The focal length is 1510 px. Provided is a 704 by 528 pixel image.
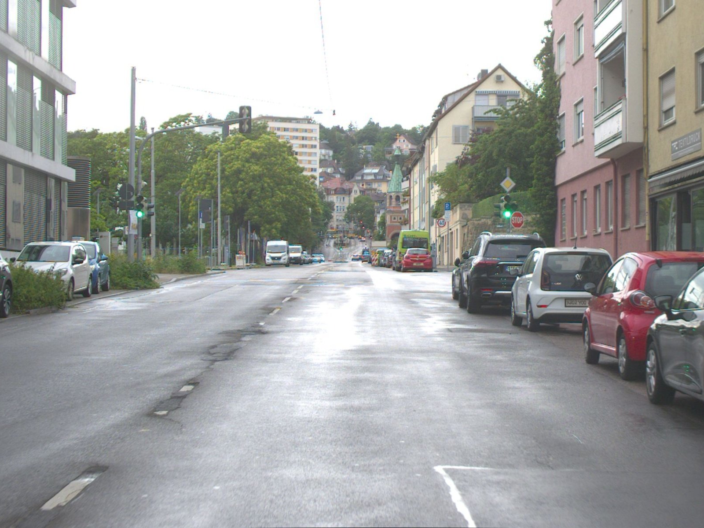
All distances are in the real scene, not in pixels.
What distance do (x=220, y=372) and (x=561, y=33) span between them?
41.6m

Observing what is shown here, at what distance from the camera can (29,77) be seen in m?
53.1

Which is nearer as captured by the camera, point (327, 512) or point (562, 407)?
point (327, 512)

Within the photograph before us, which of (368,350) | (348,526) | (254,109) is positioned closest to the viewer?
(348,526)

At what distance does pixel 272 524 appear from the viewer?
8.24m

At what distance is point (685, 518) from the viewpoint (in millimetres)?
8687

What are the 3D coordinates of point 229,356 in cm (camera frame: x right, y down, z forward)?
(-161, 122, 1998)

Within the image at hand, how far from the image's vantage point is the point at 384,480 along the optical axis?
977 centimetres

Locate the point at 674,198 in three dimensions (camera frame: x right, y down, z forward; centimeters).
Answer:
(784, -159, 3659)

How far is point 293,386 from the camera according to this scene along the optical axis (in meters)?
16.0

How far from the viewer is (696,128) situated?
34.6 metres

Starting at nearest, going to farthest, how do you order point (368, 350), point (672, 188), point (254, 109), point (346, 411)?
point (346, 411) → point (368, 350) → point (672, 188) → point (254, 109)

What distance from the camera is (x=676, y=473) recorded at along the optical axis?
407 inches

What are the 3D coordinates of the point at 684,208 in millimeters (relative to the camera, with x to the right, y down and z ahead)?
(8311, -1388, 37612)

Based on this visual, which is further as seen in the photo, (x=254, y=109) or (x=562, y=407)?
(x=254, y=109)

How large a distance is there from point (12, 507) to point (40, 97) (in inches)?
1872

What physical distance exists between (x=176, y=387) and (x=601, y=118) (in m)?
34.8

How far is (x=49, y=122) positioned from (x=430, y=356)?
3812 centimetres

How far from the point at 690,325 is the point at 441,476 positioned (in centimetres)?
475

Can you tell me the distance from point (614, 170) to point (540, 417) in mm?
33642

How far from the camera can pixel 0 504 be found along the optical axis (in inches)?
344

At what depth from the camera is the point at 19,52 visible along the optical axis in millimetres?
50977

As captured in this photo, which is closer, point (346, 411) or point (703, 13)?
point (346, 411)
